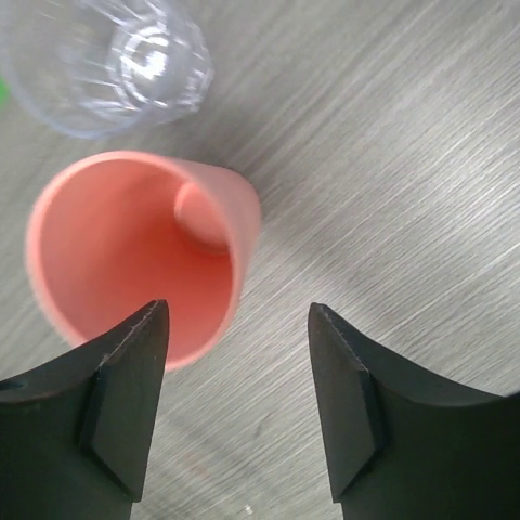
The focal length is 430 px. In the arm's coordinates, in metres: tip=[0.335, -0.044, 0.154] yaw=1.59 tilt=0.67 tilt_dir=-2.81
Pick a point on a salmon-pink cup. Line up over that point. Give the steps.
Salmon-pink cup: pixel (132, 228)
Going straight down, the gripper lands at: (289, 240)
Offset right in the picture ≈ -0.076 m
Offset up in the picture ≈ 0.015 m
Picture right, in the arm's axes = (cos(yaw), sin(yaw)) = (cos(1.59), sin(1.59)) = (-0.019, 1.000)
Picture up, in the arm's axes = (-sin(yaw), cos(yaw)) = (-1.000, -0.019)
Move = offset right · picture right + offset up · picture up = -0.076 · (-0.019, 1.000) + 0.015 · (-1.000, -0.019) = (-0.014, -0.076) m
Target = tip + move = (0.335, -0.044) + (-0.014, -0.076) = (0.321, -0.120) m
Length of the move = √((-0.014)² + (-0.076)²) = 0.077 m
Already lined up (within 0.02 m)? 0.077 ≥ 0.02, so no
